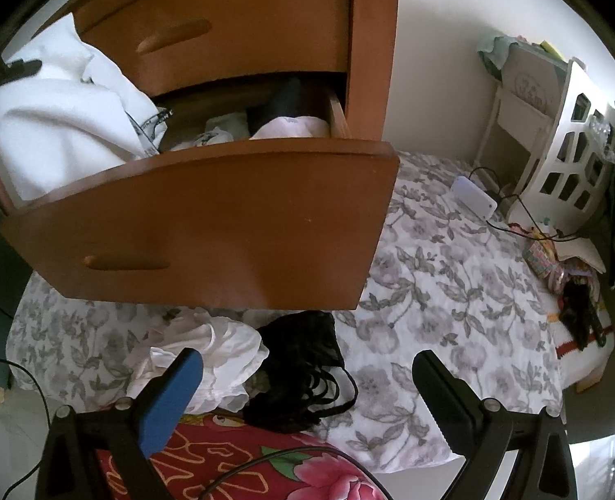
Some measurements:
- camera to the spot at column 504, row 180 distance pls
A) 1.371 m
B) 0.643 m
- B
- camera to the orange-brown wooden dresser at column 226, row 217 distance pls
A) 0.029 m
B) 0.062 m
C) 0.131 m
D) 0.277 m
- C
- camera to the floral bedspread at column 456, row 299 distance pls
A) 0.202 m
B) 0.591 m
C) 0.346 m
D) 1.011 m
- C
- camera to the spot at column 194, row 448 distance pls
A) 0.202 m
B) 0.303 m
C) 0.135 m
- C
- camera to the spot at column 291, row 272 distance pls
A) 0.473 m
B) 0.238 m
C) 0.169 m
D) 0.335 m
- C
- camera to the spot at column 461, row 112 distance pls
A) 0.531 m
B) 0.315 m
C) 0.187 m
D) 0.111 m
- A
